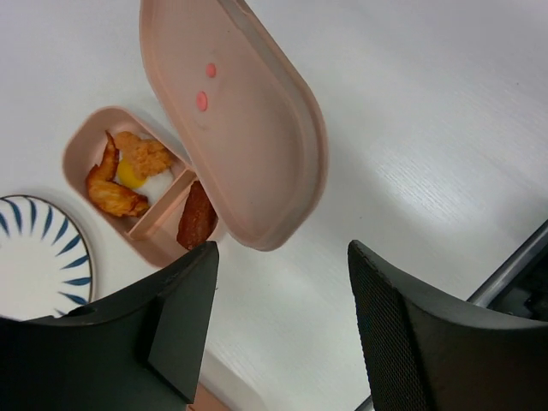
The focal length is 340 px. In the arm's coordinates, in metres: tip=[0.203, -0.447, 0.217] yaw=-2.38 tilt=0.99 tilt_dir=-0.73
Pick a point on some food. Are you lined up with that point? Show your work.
Food: at (199, 218)
Where the gripper would land if lowered straight down: (305, 246)
Offset right in the image ≈ -0.108 m
Offset up in the image ≈ 0.029 m
Image right, in the arm's axes = (cos(yaw), sin(yaw)) = (cos(-2.38), sin(-2.38)) = (-0.724, -0.690)
Image up, in the arm's axes = (-sin(yaw), cos(yaw)) = (0.690, -0.724)
Move = offset right * image right + offset up * image up = -0.108 * (-0.724, -0.690) + 0.029 * (0.690, -0.724) = (0.098, 0.054) m
Goal = tip + move = (0.203, -0.447) + (0.098, 0.054) = (0.301, -0.393) m
Distance to move = sqrt(0.098^2 + 0.054^2) = 0.112 m
Lined up (within 0.02 m)? 0.112 >= 0.02, so no
